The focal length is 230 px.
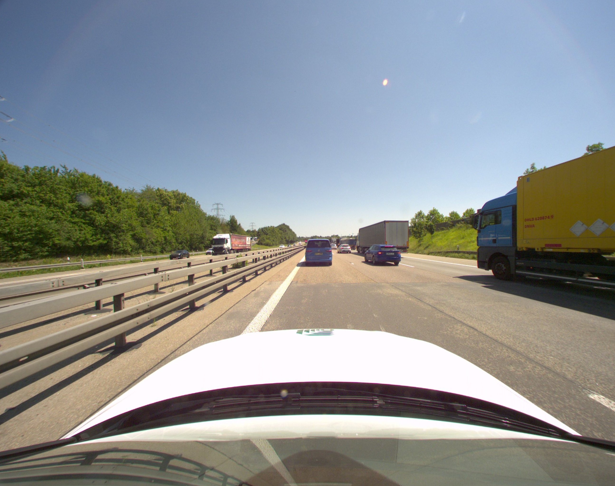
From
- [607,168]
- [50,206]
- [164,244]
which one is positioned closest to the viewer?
[607,168]

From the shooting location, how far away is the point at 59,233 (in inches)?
1075

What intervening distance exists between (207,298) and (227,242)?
1449 inches

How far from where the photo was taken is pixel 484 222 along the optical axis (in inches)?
408

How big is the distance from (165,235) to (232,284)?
163 ft

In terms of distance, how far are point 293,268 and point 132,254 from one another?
38049 mm

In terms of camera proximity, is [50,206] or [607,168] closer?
[607,168]

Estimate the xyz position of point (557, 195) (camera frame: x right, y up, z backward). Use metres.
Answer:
(7.88, 1.47, -7.10)

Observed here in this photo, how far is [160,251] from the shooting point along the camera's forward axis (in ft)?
163

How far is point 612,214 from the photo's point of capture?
18.9 ft

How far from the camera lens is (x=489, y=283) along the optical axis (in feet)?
27.4

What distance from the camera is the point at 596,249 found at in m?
6.17

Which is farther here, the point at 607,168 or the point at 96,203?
the point at 96,203

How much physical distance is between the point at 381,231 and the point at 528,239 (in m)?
17.2

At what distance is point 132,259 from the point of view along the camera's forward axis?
3265cm

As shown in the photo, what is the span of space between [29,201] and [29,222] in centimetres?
469

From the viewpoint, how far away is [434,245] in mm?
37928

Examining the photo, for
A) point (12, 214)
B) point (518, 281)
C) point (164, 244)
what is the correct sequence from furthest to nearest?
point (164, 244), point (12, 214), point (518, 281)

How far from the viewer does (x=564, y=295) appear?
6.43 metres

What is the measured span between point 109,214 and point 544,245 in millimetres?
45045

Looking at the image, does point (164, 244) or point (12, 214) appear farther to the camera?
point (164, 244)

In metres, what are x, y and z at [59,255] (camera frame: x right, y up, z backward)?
(-29.27, -1.41, -27.91)

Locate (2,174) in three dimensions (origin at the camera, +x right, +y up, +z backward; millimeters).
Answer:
(-30829, 6825, -23958)
